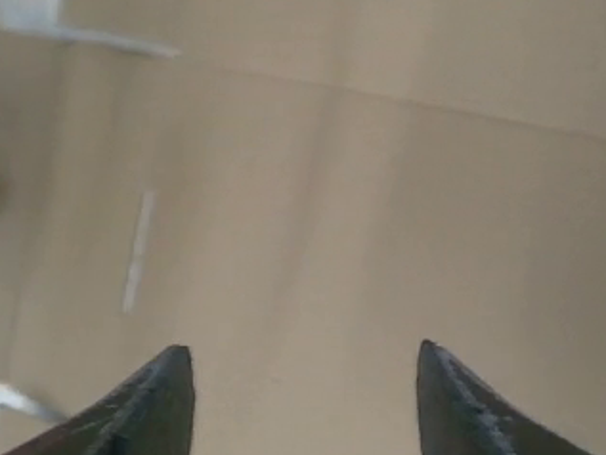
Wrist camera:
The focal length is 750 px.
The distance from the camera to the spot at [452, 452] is 11 centimeters.
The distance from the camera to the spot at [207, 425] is 32 centimeters.
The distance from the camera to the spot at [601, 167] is 23 centimeters.
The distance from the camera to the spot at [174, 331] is 33 centimeters.
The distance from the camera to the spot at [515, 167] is 24 centimeters.
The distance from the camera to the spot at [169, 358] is 13 centimeters.
